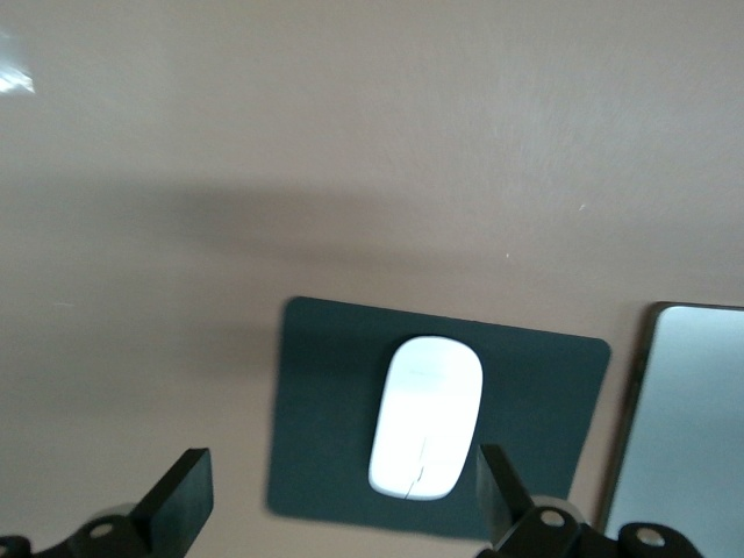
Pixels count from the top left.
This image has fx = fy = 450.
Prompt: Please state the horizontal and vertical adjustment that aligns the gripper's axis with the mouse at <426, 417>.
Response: 4.1cm right / 2.8cm down

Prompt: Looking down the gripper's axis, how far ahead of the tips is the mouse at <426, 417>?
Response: 10.6cm

